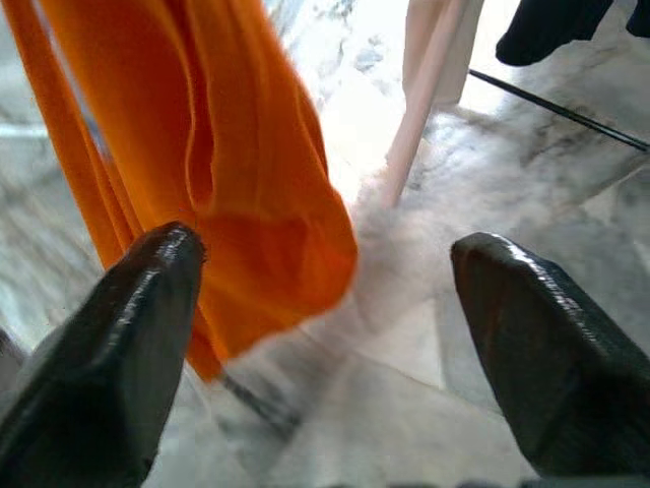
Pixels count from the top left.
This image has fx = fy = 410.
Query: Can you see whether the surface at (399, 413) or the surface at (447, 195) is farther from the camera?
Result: surface at (447, 195)
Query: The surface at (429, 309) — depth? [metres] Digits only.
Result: 0.780
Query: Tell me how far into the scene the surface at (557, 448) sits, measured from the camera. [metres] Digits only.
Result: 0.066
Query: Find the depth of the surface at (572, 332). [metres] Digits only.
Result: 0.062
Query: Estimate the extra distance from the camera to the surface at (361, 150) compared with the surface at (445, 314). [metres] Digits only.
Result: 0.179
